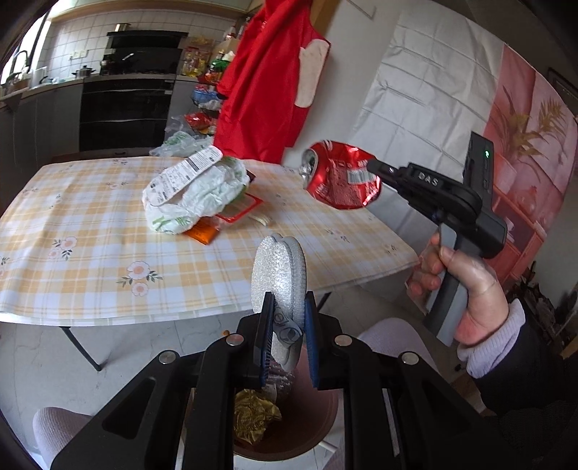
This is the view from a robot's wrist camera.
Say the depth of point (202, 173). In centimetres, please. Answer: 37.7 cm
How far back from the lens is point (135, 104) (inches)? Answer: 52.2 in
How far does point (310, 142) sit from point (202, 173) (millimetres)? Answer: 633 mm
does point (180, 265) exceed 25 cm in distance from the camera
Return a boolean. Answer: true
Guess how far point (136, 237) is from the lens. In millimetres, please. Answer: 338 mm
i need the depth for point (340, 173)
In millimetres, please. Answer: 258 mm
